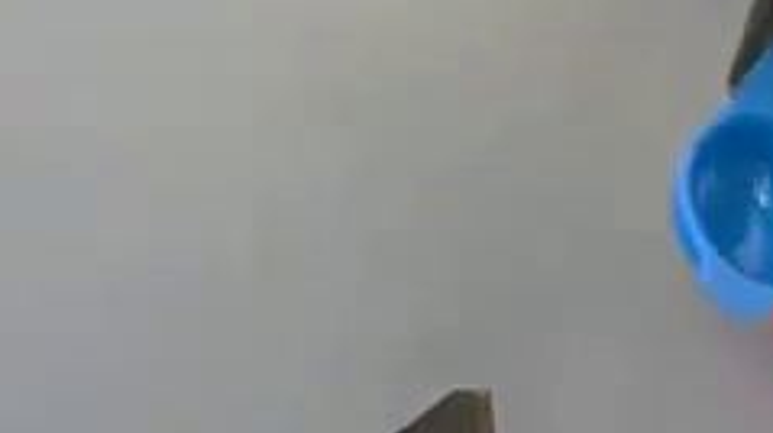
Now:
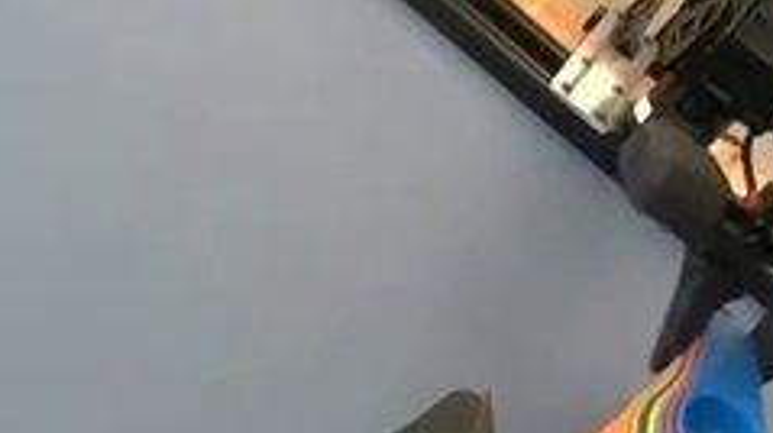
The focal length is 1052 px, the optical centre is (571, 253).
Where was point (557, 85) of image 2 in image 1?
out of view
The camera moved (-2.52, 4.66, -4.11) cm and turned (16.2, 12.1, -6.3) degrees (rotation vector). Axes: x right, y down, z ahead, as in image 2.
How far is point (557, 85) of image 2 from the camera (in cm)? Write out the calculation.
Same point in image 1: out of view, so can't triangulate
Estimated depth: about 70.8 cm
